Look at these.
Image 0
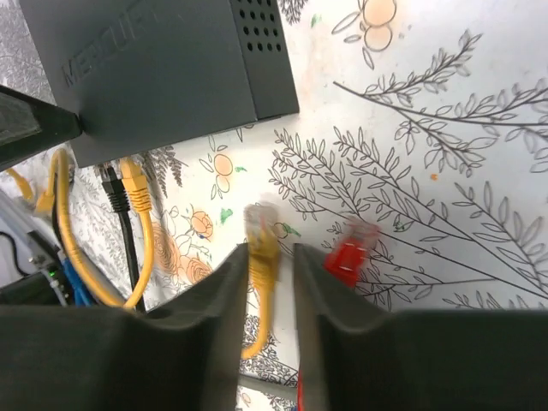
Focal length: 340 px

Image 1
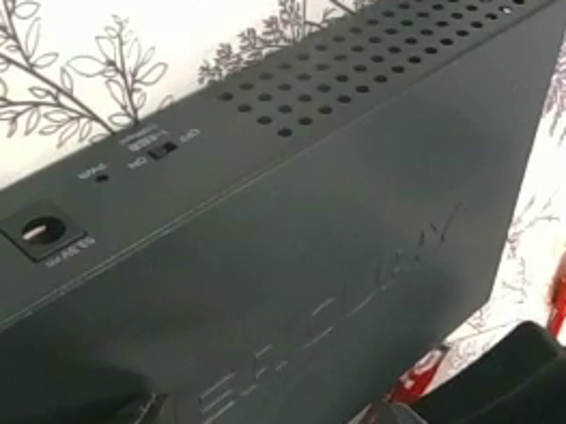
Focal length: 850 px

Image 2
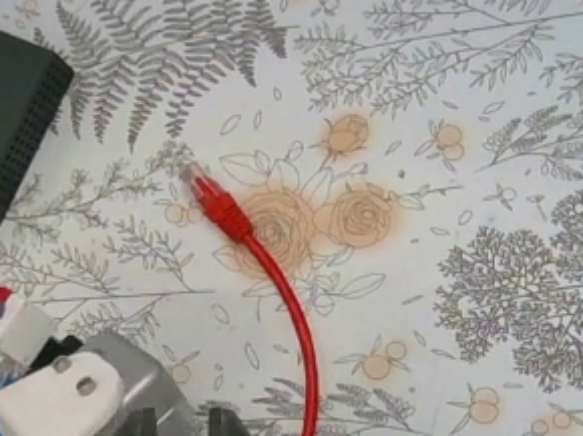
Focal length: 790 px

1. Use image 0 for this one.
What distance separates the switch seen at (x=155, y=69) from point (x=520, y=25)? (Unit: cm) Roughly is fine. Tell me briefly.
Estimated: 12 cm.
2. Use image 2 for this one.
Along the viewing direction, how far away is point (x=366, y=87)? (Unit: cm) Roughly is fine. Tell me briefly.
38 cm from the camera.
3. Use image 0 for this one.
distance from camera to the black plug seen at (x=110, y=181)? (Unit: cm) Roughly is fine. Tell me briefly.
About 21 cm from the camera.
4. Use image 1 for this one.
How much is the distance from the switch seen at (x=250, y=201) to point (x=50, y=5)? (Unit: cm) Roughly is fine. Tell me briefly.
Roughly 4 cm.
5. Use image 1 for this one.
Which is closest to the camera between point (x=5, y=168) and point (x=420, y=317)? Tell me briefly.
Looks like point (x=5, y=168).
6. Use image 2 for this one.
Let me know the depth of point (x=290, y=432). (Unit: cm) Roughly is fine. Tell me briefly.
It's roughly 34 cm from the lens.
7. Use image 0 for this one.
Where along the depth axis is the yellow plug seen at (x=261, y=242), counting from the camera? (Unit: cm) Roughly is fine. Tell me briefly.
Roughly 16 cm.
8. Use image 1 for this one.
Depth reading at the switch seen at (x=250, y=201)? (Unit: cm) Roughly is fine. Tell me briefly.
That's 14 cm.
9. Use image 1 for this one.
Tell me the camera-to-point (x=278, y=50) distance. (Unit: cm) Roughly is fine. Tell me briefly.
Depth: 17 cm.
